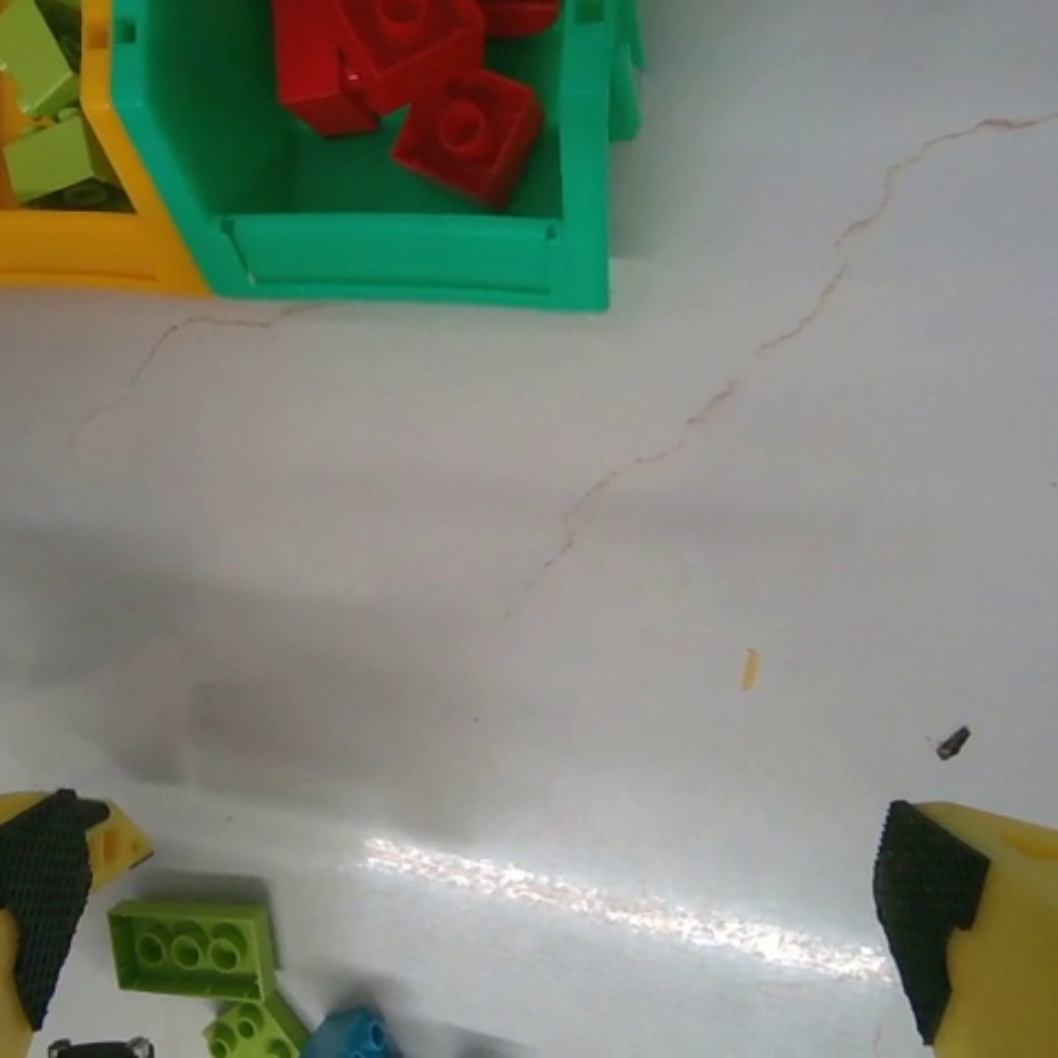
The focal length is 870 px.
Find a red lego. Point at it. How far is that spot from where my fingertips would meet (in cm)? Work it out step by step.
Where the fingertips would meet: pixel (482, 838), depth ≈ 9.4 cm
Red lego: pixel (470, 133), depth ≈ 24.3 cm
Ahead = object depth - fingertip depth = 24.3 - 9.4 = 14.9 cm
Right of the fingertips ≈ -0.1 cm
Down from the fingertips ≈ -14.5 cm
Total distance = √(ahead² + right² + down²) = √(14.9² + (-0.1)² + (-14.5)²) = 20.8 cm
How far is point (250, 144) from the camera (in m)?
0.252
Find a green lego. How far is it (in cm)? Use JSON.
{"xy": [173, 948], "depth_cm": 31.8}
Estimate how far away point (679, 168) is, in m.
0.249
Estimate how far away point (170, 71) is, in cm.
21.6
